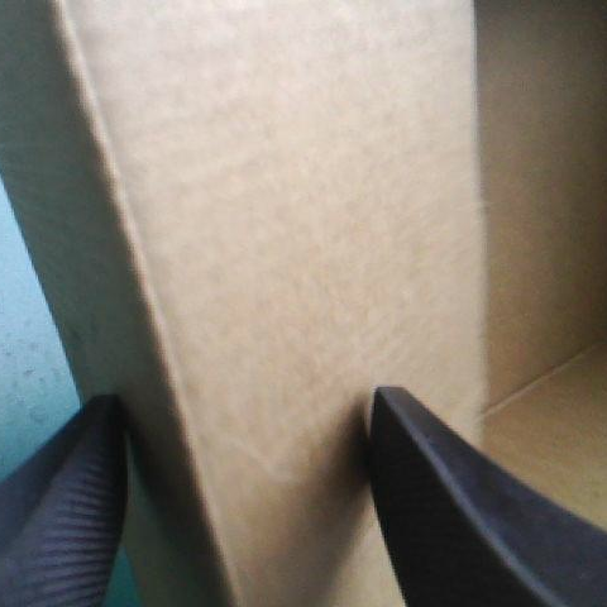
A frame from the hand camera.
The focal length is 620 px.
Input: To aim straight at the box at (299, 253), how far up or down in the end effector's frame should the gripper travel?
Output: Up 3.8 centimeters
Input: Measure the sideways offset of the box at (299, 253) from the jaws.
Output: Right 0.8 centimeters
Input: Give me the range from the camera to the box at (299, 253).
Output: 10.3 centimeters
